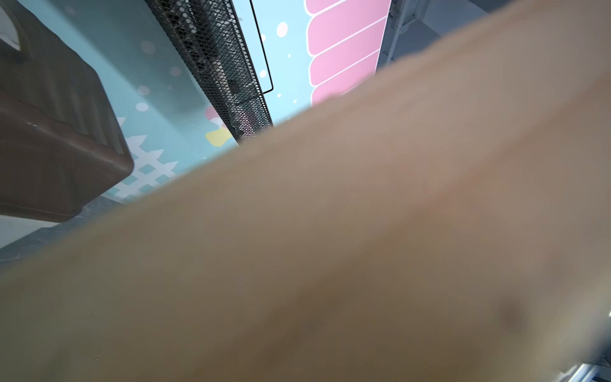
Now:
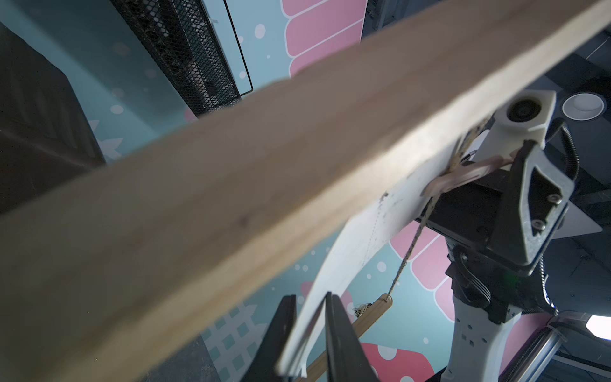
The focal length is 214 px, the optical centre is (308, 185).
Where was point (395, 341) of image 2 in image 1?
hidden
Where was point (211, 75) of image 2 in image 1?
[234, 74]
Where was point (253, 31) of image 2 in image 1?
[275, 29]
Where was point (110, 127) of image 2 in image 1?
[135, 124]
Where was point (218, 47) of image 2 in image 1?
[243, 45]
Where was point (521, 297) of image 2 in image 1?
moved
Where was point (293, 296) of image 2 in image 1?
moved
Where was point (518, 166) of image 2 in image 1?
moved
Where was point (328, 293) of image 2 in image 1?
moved
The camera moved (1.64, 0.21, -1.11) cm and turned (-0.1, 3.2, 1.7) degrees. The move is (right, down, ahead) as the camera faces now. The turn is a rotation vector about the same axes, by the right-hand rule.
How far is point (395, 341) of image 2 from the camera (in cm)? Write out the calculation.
In image 1: hidden, so can't triangulate
Depth by eye ≈ 64.7 cm
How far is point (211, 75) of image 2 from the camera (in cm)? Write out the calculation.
In image 1: (234, 74)
Lens distortion: small, but non-square pixels can throw off triangulation
Depth by eye ≈ 34.7 cm
